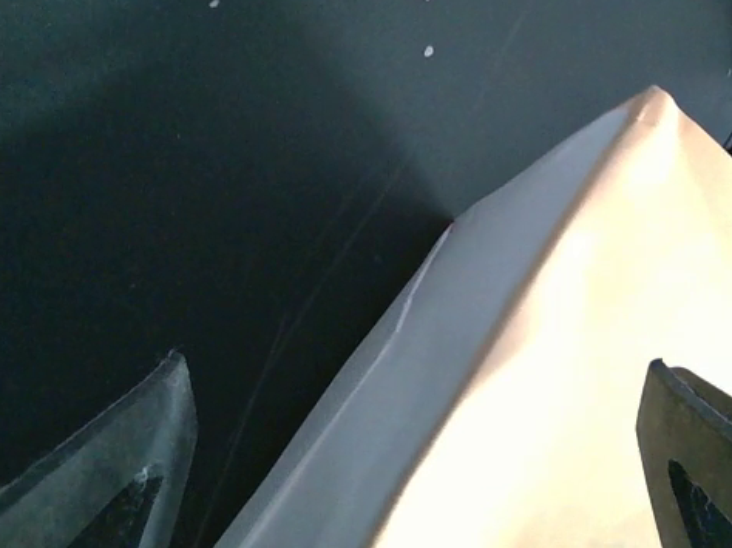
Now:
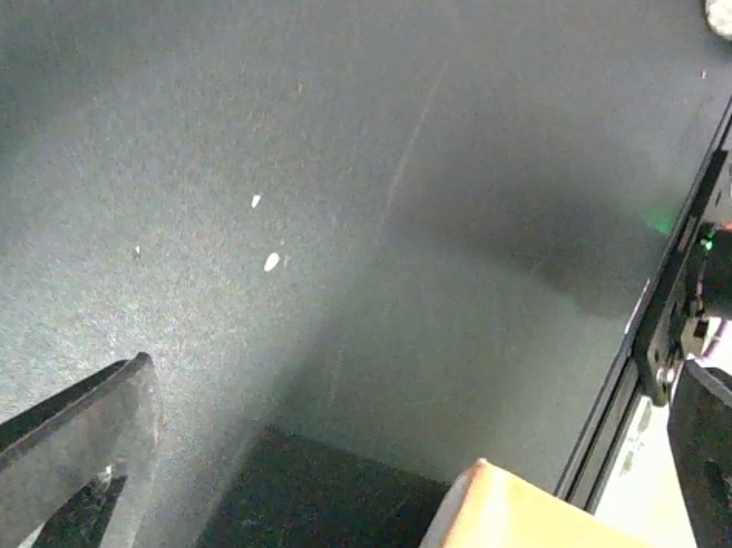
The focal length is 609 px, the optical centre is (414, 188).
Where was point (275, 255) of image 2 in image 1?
[428, 51]
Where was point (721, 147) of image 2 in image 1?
out of view
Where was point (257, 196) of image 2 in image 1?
out of view
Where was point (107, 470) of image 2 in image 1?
on the gripper
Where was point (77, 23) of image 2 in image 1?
out of view
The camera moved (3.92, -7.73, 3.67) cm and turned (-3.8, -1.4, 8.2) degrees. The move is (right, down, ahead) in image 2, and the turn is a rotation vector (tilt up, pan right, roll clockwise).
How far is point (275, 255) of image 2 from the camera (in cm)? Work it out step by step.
Same point in image 1: (428, 51)
Lens distortion: small
Without the rotation = (428, 51) rotated by (3.8, 1.4, -8.2) degrees = (420, 6)
Disparity in y = 6 − 255 = -249 px
Pixels from centre = 6 − 188 = -182 px
Depth = (focal length × move down − pixels from centre × move ahead) / disparity = (609 × (-7.73) − (-182) × 3.67) / (-249) = (-4707.57 − (-667.94)) / (-249) = -4039.63 / (-249) = 16.2 cm
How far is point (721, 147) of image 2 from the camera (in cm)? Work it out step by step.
Same point in image 1: out of view, so can't triangulate
Depth ≈ 48.2 cm
